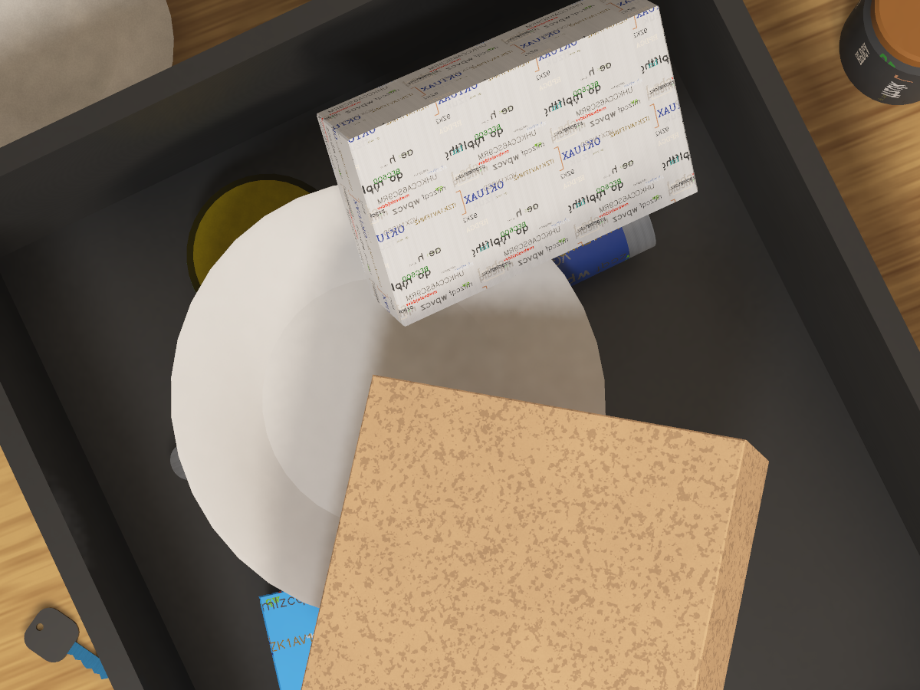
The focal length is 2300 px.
is the key at column 60, row 640 further away than 67 inches from cam
Format: JSON

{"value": false}

I need to know if pixel column 487, row 374 is closer than 100 inches to the camera. Format: JSON

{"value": true}

I want to know how far pixel column 671, row 474 is from the camera. Use inches. Format: JSON

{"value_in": 39.9}

Depth reading at the box at column 510, row 153 (inches)? Format: JSON

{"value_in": 42.4}

Looking at this photo, what's the depth of pixel column 221, row 248 (inches)? Format: JSON

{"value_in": 47.2}

